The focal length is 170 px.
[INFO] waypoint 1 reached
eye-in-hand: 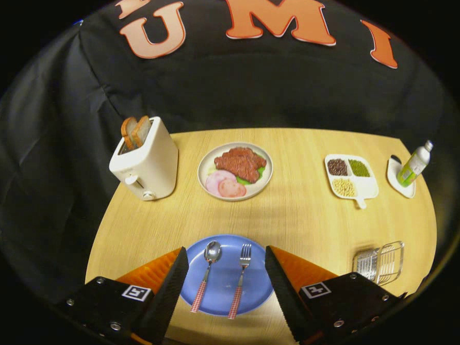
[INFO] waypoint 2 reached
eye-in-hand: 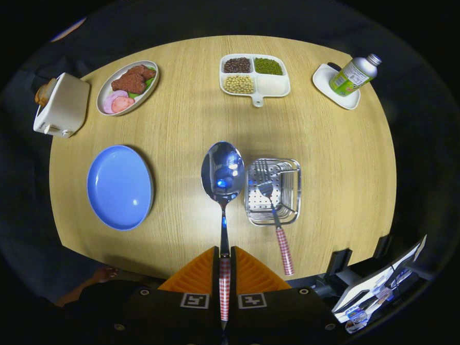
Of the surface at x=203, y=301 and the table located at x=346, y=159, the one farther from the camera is the table located at x=346, y=159.
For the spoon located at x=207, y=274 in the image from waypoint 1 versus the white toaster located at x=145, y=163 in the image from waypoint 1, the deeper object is the white toaster.
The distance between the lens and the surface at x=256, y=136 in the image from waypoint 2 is 13 inches.
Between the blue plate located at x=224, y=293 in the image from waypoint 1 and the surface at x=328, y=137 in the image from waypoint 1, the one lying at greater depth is the surface at x=328, y=137 in the image from waypoint 1.
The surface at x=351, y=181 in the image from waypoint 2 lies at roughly 12 inches from the camera.
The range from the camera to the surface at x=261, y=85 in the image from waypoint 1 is 20 inches.
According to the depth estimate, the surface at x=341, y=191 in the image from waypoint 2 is 12 inches from the camera.
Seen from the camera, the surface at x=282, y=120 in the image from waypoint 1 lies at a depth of 25 inches.
